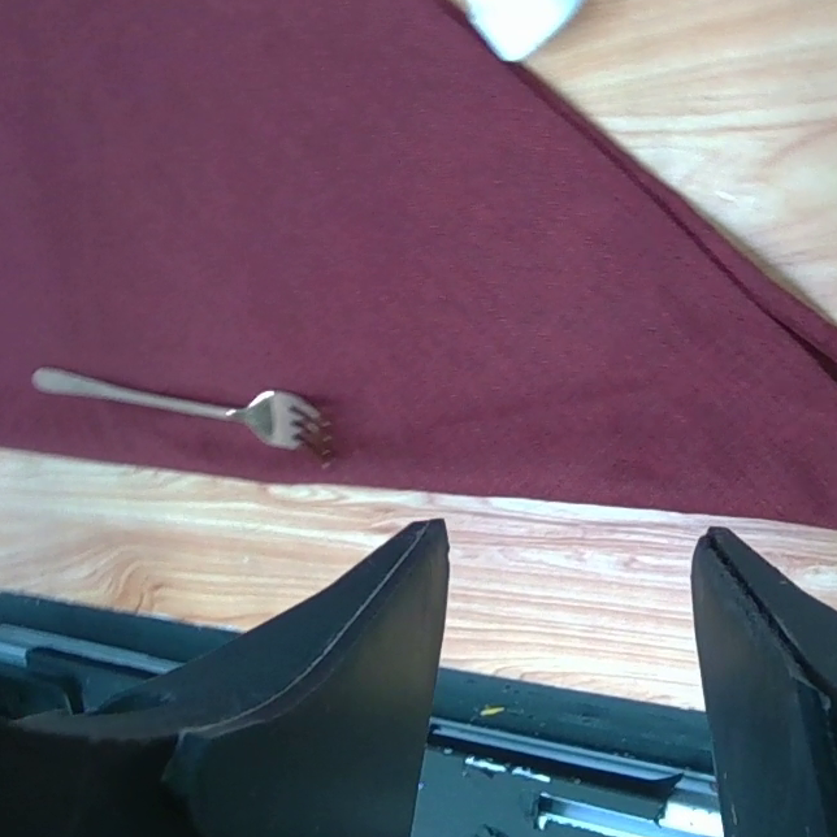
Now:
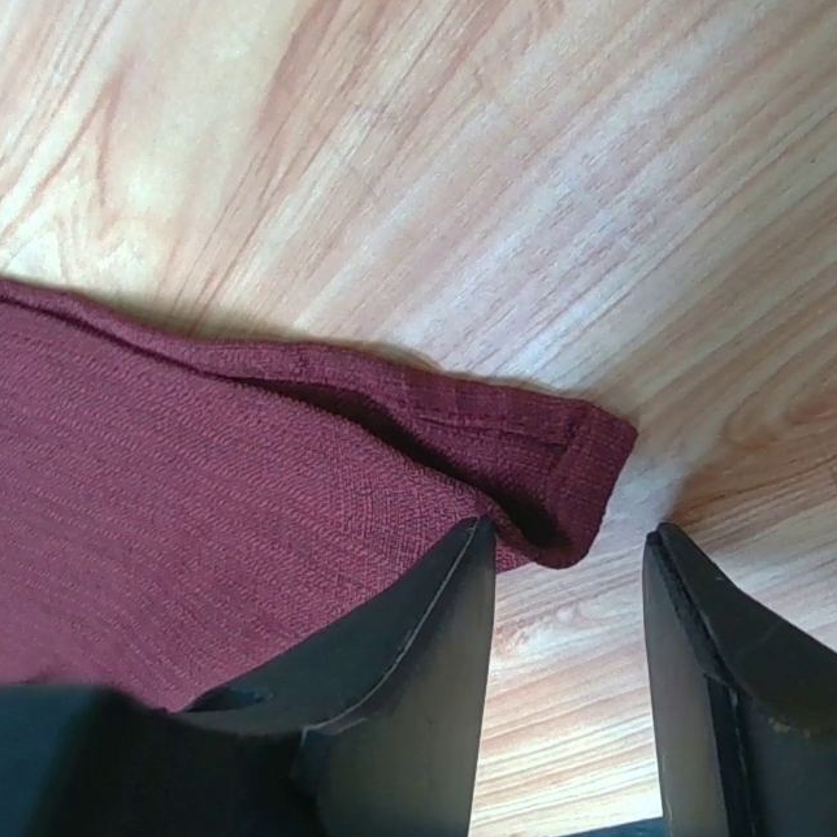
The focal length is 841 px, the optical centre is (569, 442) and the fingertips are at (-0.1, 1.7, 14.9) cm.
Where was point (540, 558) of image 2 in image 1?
out of view
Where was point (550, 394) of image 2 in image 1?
out of view
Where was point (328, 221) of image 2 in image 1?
out of view
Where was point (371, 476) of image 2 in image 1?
[829, 429]
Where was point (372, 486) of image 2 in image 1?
[823, 435]
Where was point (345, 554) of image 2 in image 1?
[758, 460]
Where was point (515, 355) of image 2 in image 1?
out of view
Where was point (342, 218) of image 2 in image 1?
out of view
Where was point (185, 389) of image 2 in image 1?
[727, 301]
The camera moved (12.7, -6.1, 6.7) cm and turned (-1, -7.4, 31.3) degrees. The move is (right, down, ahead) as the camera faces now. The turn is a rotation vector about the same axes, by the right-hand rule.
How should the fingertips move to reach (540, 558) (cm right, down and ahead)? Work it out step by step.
Same point in image 1: out of view, so can't triangulate
Depth: about 15.3 cm
Right of the camera = (x - centre x) * depth / focal length = (540 - 569) * 15.3 / 841 = -0.5 cm
Down from the camera = (y - centre y) * depth / focal length = (558 - 442) * 15.3 / 841 = 2.1 cm
Offset = (right, down, depth) - fingertips = (-0.5, 2.1, 15.3) - (-0.1, 1.7, 14.9) = (-0.4, 0.4, 0.4) cm
Is that point where the fingertips would close? yes
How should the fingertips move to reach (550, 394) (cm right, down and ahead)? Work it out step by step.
Same point in image 1: out of view, so can't triangulate
Depth: about 14.6 cm
Right of the camera = (x - centre x) * depth / focal length = (550 - 569) * 14.6 / 841 = -0.3 cm
Down from the camera = (y - centre y) * depth / focal length = (394 - 442) * 14.6 / 841 = -0.8 cm
Offset = (right, down, depth) - fingertips = (-0.3, -0.8, 14.6) - (-0.1, 1.7, 14.9) = (-0.2, -2.5, -0.3) cm
Is that point where the fingertips would close? no
